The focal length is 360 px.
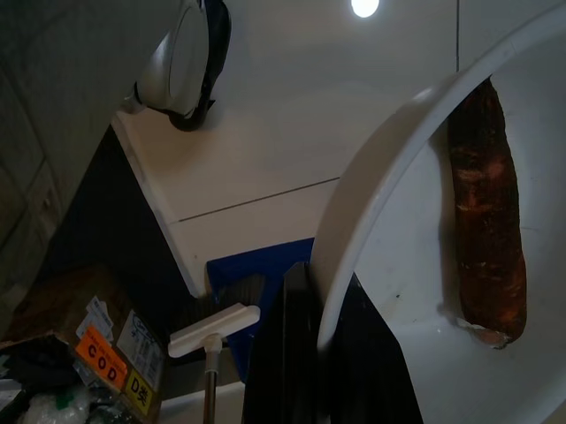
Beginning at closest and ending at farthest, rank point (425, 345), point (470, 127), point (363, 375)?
point (363, 375) → point (470, 127) → point (425, 345)

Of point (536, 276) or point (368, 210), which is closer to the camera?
point (368, 210)

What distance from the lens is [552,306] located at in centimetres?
14.8

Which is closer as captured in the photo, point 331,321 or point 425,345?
point 331,321

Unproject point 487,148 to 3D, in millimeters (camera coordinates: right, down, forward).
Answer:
(61, -18, 106)

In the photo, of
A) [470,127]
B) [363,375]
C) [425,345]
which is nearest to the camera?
[363,375]

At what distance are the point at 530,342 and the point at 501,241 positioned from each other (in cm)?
6.0

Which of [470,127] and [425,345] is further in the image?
[425,345]

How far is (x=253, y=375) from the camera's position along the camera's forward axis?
6.3 centimetres

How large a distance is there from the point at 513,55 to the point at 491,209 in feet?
0.207

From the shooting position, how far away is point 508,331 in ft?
0.435

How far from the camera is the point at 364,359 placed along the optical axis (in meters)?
0.064

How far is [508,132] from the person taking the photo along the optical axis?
12.4 cm

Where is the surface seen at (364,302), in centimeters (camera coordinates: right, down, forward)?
(1.7, 2.0, 7.5)

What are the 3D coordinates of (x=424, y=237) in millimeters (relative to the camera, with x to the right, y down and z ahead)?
(52, 11, 129)

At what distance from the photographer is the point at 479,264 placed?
0.126 metres

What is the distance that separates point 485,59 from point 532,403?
0.142 metres

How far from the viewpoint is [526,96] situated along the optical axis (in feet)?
0.363

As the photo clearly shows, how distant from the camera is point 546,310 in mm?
148

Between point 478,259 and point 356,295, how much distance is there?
72 millimetres

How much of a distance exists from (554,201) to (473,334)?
0.063 metres

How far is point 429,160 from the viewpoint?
11.5 centimetres

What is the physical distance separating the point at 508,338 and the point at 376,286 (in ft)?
0.200
